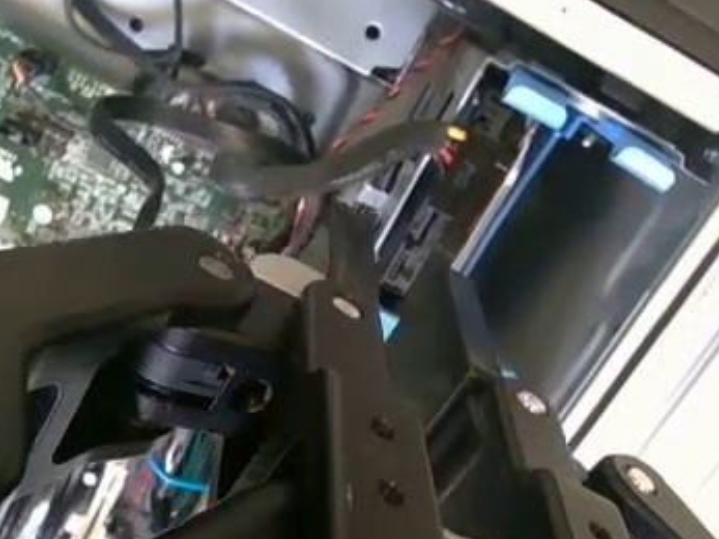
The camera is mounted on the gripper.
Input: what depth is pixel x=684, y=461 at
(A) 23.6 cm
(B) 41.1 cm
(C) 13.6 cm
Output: B
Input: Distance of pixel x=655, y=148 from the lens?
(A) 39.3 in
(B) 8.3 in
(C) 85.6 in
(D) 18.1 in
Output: B
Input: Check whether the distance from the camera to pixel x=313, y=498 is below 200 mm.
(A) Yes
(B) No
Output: A
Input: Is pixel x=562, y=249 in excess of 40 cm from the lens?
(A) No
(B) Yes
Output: A
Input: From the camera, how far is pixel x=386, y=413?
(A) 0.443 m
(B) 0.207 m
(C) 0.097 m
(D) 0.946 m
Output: C
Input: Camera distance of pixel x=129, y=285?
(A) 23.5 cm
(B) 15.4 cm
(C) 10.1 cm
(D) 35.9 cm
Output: C
